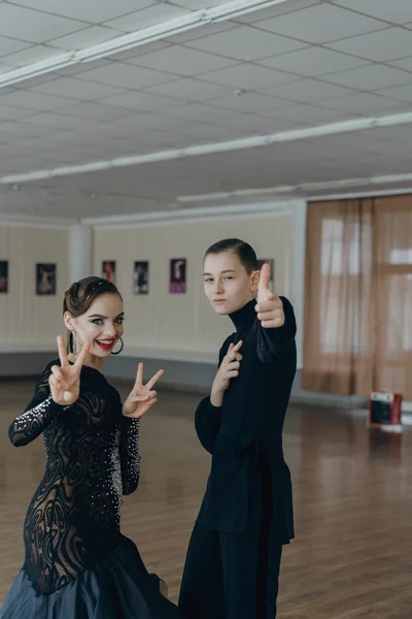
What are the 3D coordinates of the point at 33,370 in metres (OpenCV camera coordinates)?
(-3.49, 1.24, 18.56)

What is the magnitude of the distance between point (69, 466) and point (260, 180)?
10.3 meters

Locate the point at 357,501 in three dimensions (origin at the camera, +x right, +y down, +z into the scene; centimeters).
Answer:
(119, 151, 721)

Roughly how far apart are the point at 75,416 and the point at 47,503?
26 centimetres

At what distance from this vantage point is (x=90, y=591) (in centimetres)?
257

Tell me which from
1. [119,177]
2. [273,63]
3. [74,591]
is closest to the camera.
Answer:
[74,591]

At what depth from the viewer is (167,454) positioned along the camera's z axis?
930 cm

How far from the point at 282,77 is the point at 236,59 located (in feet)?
2.01

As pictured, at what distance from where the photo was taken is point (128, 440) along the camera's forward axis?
277cm

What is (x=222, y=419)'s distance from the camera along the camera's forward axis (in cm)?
287

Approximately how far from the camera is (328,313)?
14188 mm

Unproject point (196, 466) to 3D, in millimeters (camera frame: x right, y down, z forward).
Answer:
(-92, 1477, 8633)

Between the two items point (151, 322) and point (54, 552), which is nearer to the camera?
point (54, 552)

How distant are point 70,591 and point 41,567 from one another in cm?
11

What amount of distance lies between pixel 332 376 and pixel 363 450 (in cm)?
415

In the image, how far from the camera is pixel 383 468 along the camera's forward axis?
8.80m

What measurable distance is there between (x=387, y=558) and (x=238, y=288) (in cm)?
329

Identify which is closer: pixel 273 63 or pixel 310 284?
pixel 273 63

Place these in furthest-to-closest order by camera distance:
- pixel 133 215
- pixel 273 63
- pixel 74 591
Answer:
pixel 133 215 > pixel 273 63 > pixel 74 591

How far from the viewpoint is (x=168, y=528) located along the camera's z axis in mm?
6137

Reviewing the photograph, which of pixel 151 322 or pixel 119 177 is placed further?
pixel 151 322

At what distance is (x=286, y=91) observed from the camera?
7.47 m

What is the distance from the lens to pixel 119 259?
61.6ft
